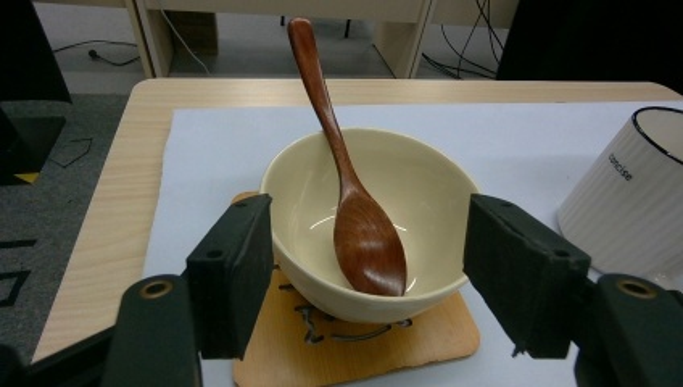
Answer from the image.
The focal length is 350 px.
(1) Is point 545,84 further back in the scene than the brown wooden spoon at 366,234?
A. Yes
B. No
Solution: A.
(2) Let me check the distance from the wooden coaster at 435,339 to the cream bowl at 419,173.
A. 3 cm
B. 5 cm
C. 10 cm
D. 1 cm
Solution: C.
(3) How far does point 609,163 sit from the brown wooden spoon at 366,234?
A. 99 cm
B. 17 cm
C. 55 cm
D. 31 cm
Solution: B.
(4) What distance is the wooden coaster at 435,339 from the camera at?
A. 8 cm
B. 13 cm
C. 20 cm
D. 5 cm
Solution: C.
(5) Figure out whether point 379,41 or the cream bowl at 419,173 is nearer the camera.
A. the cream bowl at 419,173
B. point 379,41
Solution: A.
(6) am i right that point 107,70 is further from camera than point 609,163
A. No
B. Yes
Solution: B.
